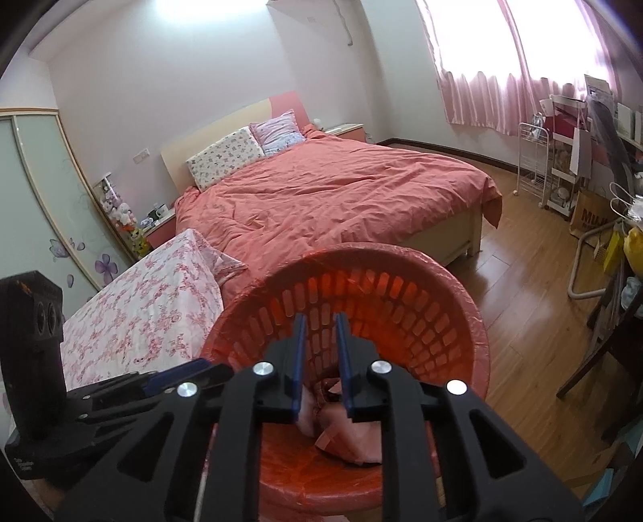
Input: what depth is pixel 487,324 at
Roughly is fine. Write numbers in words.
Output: Eighty-five centimetres.
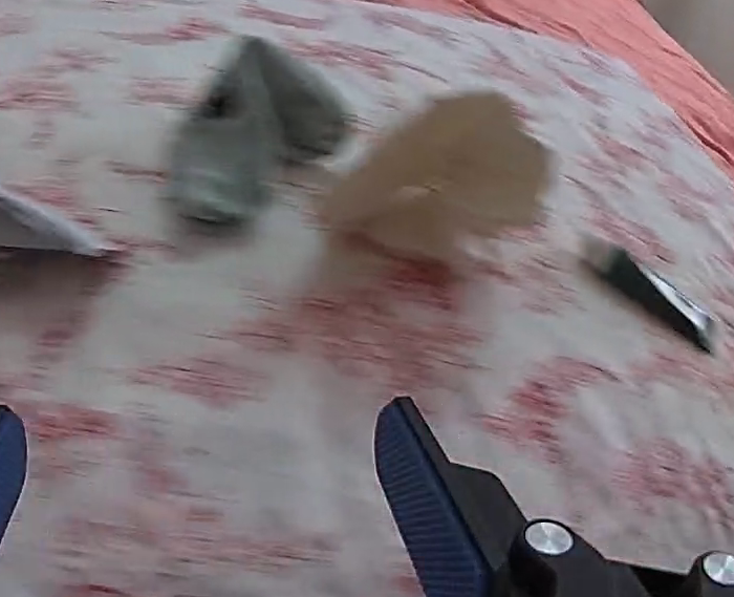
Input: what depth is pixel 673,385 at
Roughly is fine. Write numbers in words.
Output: Twenty-five centimetres.
